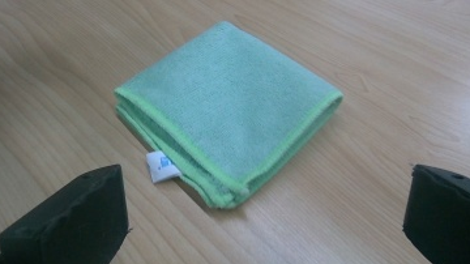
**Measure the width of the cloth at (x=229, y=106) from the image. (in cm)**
12.8 cm

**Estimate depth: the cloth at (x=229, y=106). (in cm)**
19.5 cm

